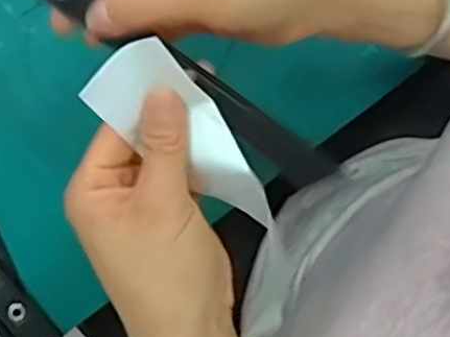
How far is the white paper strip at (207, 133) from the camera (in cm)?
29.8
